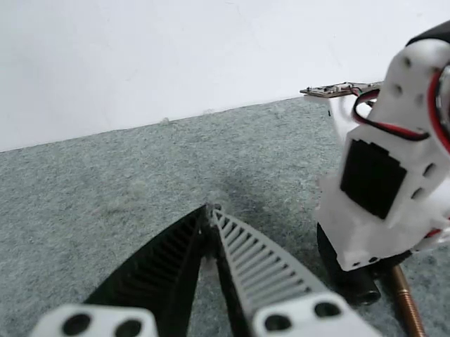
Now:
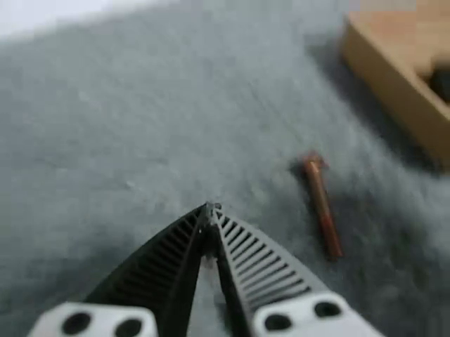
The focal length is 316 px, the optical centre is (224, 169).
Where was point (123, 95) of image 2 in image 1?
[207, 162]
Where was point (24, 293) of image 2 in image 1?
hidden
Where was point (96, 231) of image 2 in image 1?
hidden
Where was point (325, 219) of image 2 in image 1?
[400, 280]
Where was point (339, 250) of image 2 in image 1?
[416, 311]
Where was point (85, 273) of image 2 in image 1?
hidden
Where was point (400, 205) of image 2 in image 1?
out of view
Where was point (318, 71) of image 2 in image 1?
hidden
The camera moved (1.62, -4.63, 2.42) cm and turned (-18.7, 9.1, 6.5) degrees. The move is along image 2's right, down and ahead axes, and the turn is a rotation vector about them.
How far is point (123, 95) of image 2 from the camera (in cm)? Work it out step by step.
Same point in image 1: (207, 162)
Lens distortion: small
Corrected for the turn = (207, 162) rotated by (18.7, -9.1, -6.5) degrees = (146, 58)
Disparity in y = 58 - 95 = -37 px
Pixels from centre = 58 - 169 = -111 px
Depth = (focal length * move down - pixels from centre * move ahead) / disparity = (316 * (-4.63) - (-111) * 2.42) / (-37) = (-1463.08 - (-268.62)) / (-37) = -1194.46 / (-37) = 32.3 cm
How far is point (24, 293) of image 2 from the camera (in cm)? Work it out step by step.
Same point in image 1: hidden, so can't triangulate
Depth: about 21.6 cm
